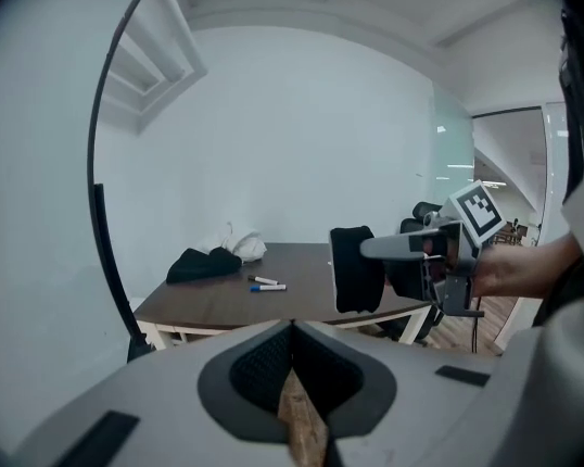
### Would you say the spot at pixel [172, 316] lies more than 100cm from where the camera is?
no

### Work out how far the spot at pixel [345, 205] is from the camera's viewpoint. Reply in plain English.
Maybe 122.4cm.

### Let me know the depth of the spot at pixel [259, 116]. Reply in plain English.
Around 97.4cm.

